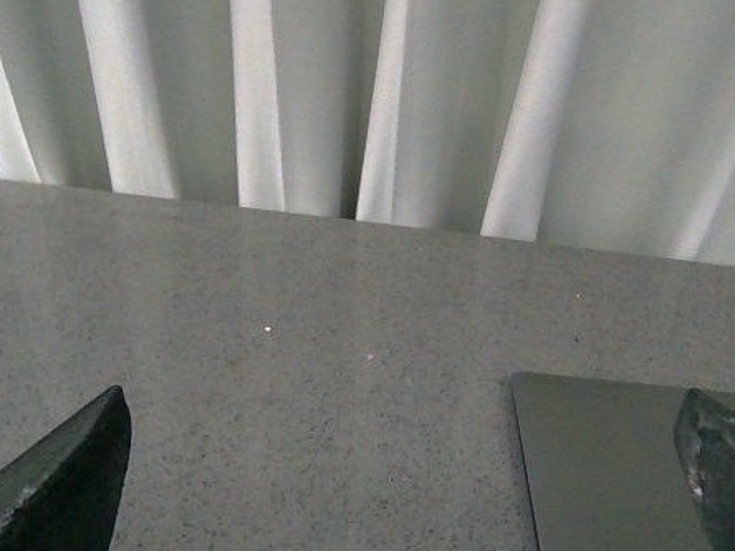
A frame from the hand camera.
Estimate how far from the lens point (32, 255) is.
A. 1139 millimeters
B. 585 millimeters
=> B. 585 millimeters
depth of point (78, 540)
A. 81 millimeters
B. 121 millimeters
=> A. 81 millimeters
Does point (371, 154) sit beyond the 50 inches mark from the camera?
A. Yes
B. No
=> B. No
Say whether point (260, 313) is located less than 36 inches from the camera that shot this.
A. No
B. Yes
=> B. Yes
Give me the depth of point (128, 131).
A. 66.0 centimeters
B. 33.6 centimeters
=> A. 66.0 centimeters
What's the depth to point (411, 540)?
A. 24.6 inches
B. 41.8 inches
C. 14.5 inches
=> C. 14.5 inches
